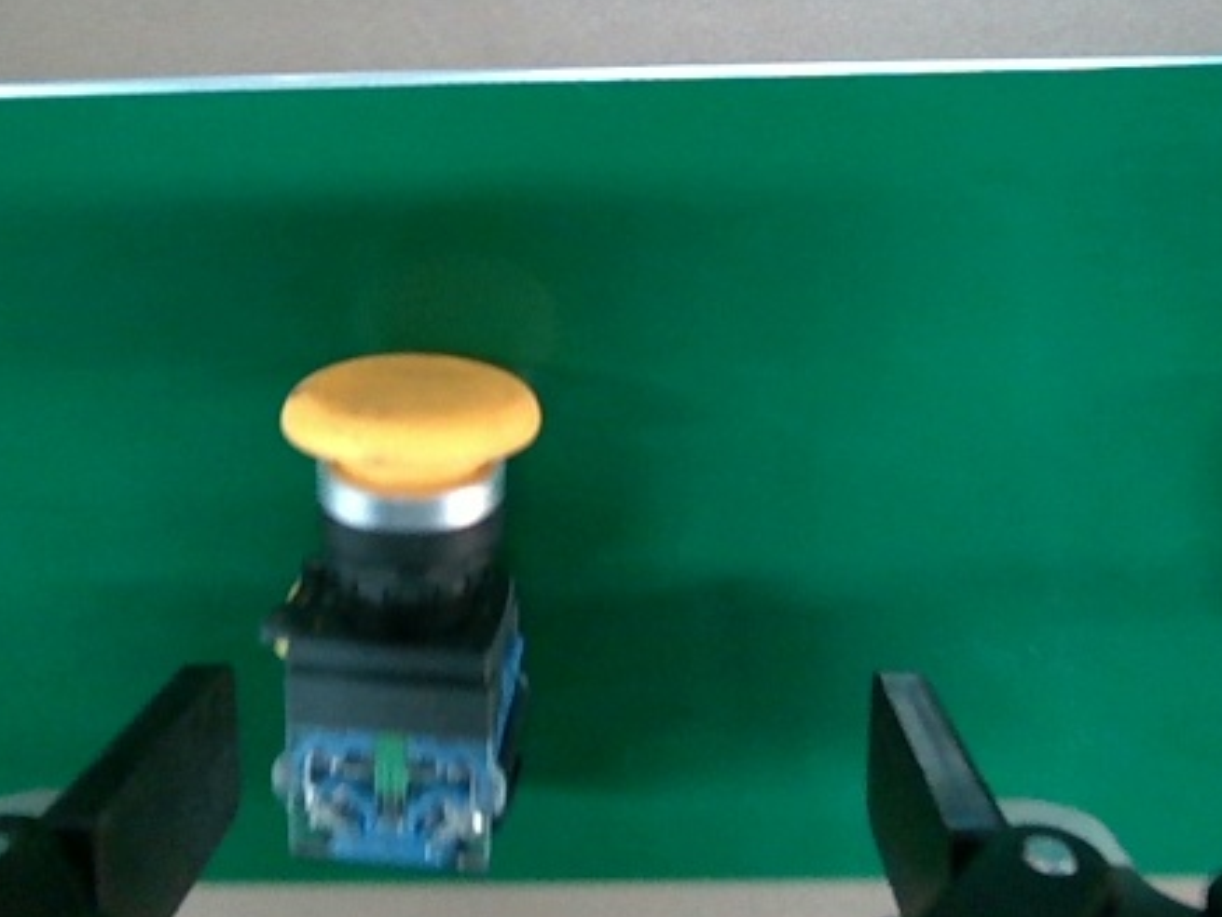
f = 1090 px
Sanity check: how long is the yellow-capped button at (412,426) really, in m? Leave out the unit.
0.039
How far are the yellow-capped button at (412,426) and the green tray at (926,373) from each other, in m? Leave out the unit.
0.083
